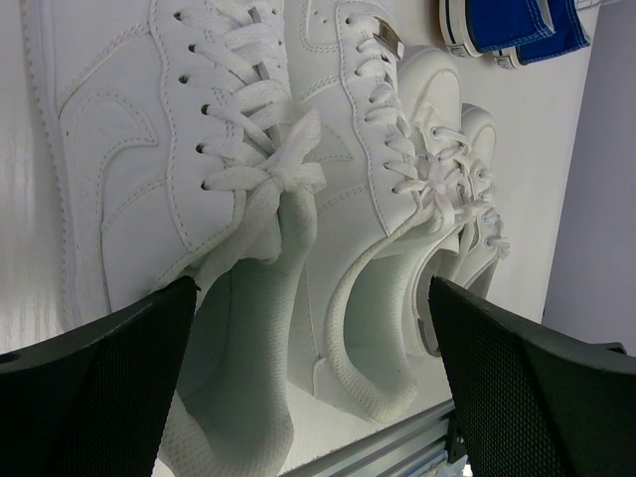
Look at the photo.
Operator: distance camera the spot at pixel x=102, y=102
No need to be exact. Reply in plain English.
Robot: Roughly 5 in.
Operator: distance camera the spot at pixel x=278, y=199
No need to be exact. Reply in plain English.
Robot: Roughly 5 in.
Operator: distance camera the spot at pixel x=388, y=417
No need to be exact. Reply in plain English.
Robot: Roughly 7 in.
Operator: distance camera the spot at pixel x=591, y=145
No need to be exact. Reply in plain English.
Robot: Roughly 28 in.
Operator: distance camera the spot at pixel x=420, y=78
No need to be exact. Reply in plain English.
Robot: Roughly 11 in.
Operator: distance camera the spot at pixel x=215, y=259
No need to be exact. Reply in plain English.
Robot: Roughly 5 in.
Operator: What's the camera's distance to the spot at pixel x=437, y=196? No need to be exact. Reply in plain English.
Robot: It's about 7 in away.
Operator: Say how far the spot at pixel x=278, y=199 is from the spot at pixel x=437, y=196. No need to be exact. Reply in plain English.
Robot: 3 in or so.
